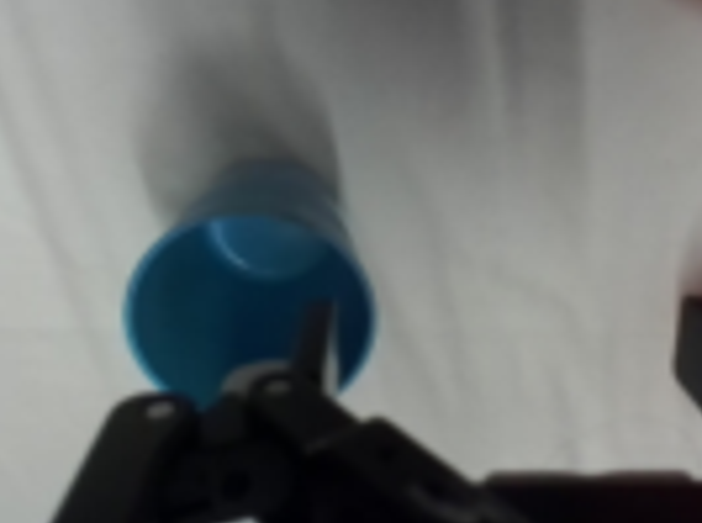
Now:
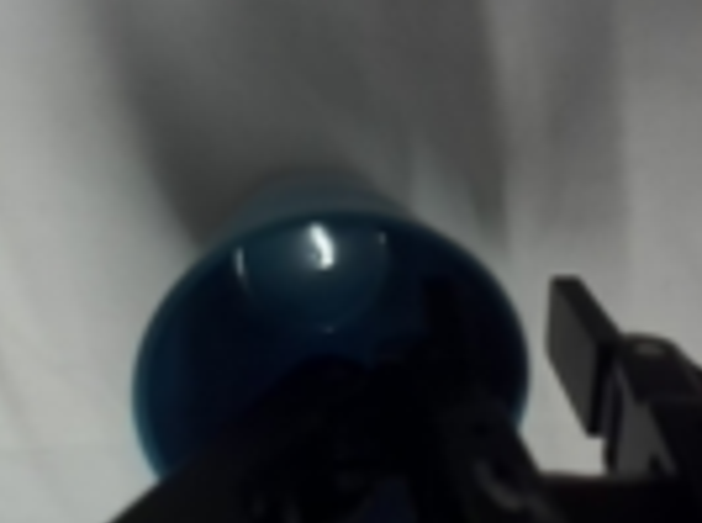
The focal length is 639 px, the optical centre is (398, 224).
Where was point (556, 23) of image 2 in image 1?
[462, 35]
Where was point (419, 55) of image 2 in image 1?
[362, 55]
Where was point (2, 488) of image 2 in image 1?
[53, 363]
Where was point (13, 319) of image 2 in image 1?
[65, 237]
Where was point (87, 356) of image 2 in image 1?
[118, 266]
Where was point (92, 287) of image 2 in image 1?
[123, 216]
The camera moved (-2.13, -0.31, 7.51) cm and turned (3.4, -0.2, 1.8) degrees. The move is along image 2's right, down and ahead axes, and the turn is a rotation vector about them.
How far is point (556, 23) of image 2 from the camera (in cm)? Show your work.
Match in image 1: (462, 35)
Lens distortion: small
Corrected for the turn = (462, 35) rotated by (-3.4, 0.2, -1.8) degrees = (458, 74)
Parallax in x = 458 - 556 = -98 px
Pixels from centre = 458 - 398 = 60 px
Depth = (focal length * move right - pixels from centre * move ahead) / parallax = (639 * (-2.13) - 60 * 7.51) / (-98) = (-1361.07 - 450.6) / (-98) = -1811.67 / (-98) = 18.5 cm
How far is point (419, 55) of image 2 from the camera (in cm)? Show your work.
Match in image 1: (362, 55)
Lens distortion: small
Corrected for the turn = (362, 55) rotated by (-3.4, 0.2, -1.8) degrees = (360, 96)
Parallax in x = 360 - 419 = -59 px
Pixels from centre = 360 - 398 = -38 px
Depth = (focal length * move right - pixels from centre * move ahead) / parallax = (639 * (-2.13) - (-38) * 7.51) / (-59) = (-1361.07 - (-285.38)) / (-59) = -1075.69 / (-59) = 18.2 cm
